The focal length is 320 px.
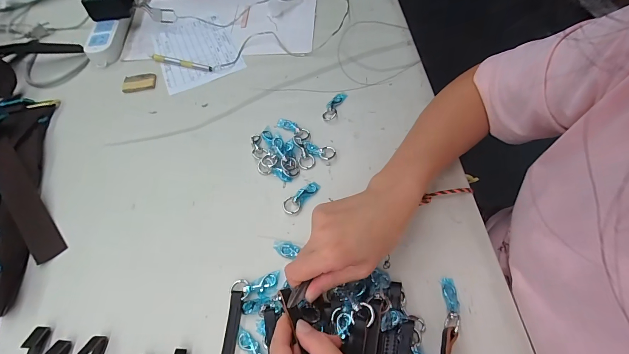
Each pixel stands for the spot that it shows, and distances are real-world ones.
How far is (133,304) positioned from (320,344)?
22.8 cm

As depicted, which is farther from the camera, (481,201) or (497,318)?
(481,201)

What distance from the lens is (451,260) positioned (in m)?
0.345

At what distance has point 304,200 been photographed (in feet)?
1.315

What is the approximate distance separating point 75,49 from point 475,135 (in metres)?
0.717

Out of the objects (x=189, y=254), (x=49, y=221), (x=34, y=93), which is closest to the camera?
(x=189, y=254)

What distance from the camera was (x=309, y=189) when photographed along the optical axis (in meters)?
0.407

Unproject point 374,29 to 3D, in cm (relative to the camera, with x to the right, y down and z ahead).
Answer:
(10.5, -25.9, 55.5)

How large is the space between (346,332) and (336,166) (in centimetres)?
20.7

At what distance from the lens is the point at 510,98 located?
33.2 centimetres

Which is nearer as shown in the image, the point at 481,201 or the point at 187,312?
the point at 187,312

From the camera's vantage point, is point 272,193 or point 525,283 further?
point 272,193

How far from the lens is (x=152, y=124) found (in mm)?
513

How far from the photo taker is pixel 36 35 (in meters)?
0.670

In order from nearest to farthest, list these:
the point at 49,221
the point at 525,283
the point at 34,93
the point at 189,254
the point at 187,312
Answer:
the point at 525,283
the point at 187,312
the point at 189,254
the point at 49,221
the point at 34,93

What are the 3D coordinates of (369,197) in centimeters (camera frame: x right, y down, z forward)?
(5.6, 2.1, 31.8)

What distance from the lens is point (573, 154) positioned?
0.268 meters

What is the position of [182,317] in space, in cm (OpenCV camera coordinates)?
(-14.3, 15.1, 34.2)

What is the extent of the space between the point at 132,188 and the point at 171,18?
14.92 inches

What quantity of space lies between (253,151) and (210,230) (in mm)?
124

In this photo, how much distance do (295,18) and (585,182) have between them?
54.8 cm

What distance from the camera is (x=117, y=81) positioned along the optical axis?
0.569m

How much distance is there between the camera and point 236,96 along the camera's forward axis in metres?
0.514
